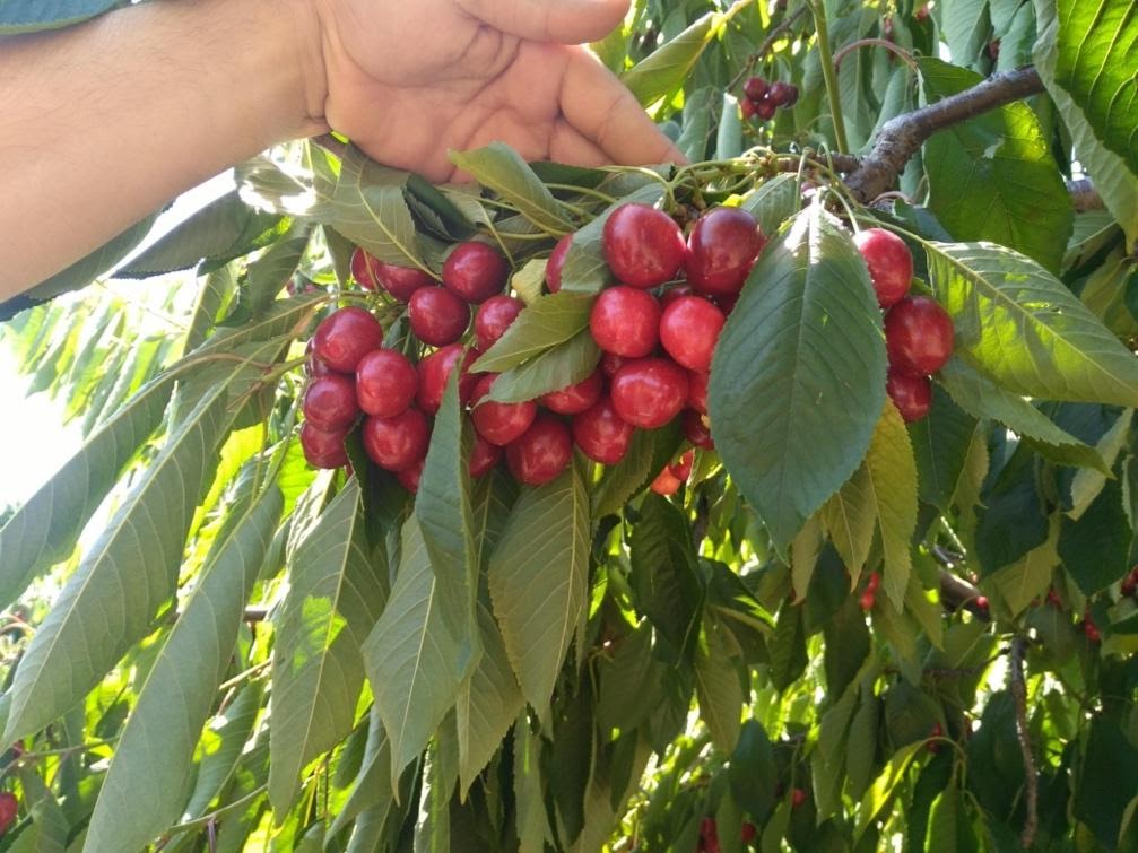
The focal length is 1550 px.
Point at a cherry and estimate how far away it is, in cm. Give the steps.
Pixel: (722, 250)
Endpoints: (704, 293), (740, 209)
Size in pixels = √((740 − 704)² + (293 − 209)²) = 91 px
Actual size ≈ 2.6 cm
Distance = focal length × actual size ÷ size in pixels = 1550 × 2.6 ÷ 91 = 44.3 cm
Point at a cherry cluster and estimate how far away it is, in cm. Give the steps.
Pixel: (906, 324)
Endpoints: (880, 228), (927, 412)
Size in pixels = √((927 − 880)² + (412 − 228)²) = 190 px
Actual size ≈ 5.5 cm
Distance = focal length × actual size ÷ size in pixels = 1550 × 5.5 ÷ 190 = 44.9 cm
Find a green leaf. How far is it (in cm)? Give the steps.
Pixel: (799, 373)
Endpoints: (779, 550), (819, 209)
Size in pixels = √((819 − 779)² + (550 − 209)²) = 343 px
Actual size ≈ 9.0 cm
Distance = focal length × actual size ÷ size in pixels = 1550 × 9.0 ÷ 343 = 40.7 cm
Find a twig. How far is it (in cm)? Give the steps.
Pixel: (930, 122)
Endpoints: (845, 181), (1030, 67)
Size in pixels = √((1030 − 845)² + (181 − 67)²) = 217 px
Actual size ≈ 8.3 cm
Distance = focal length × actual size ÷ size in pixels = 1550 × 8.3 ÷ 217 = 59.3 cm
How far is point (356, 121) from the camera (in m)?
0.618
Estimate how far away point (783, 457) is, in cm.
39.6
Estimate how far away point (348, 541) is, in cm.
51.0
